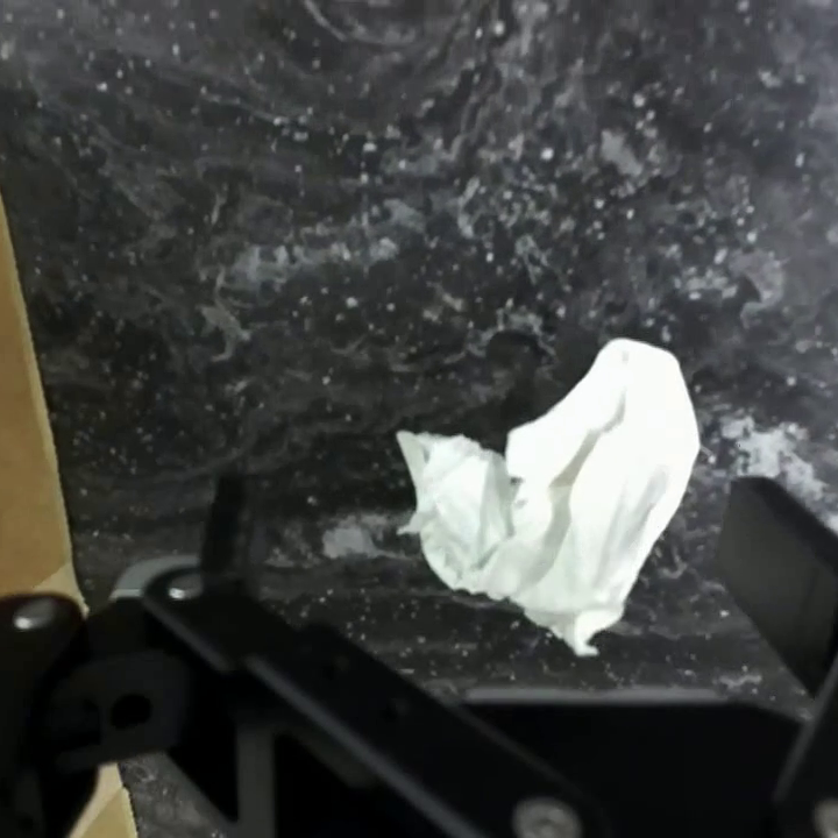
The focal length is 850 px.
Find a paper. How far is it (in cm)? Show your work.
Location: (540, 519)
Edge pixels: (475, 591), (595, 358)
Span in the image = √((595 − 475)² + (591 − 358)²) = 262 px
Actual span ≈ 5.3 cm
Distance from the camera = focal length × actual span / span in the image = 850 × 5.3 / 262 = 17.2 cm
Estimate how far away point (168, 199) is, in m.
0.202
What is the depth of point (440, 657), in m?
0.222
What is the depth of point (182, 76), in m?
0.193
